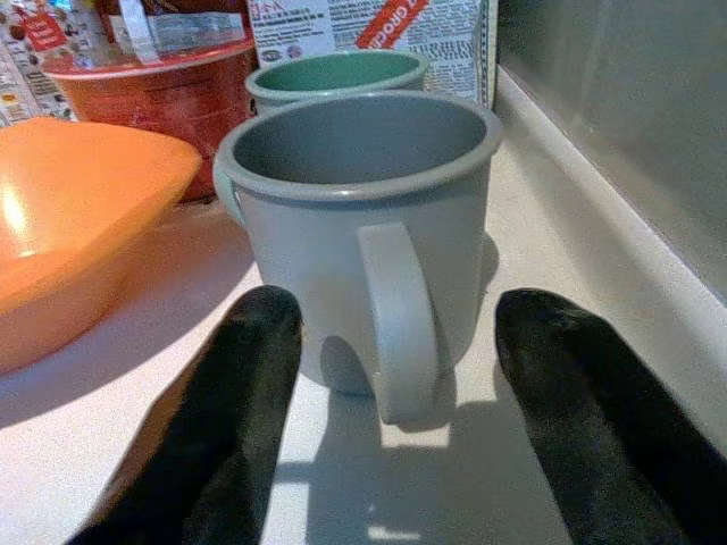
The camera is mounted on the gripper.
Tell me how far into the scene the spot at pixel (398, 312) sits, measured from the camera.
98 mm
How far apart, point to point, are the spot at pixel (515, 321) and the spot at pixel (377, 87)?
121 mm
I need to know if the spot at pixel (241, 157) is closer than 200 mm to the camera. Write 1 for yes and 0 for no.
1
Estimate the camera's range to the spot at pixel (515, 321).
95 mm
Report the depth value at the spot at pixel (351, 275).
118 mm
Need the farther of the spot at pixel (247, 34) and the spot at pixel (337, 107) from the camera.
the spot at pixel (247, 34)
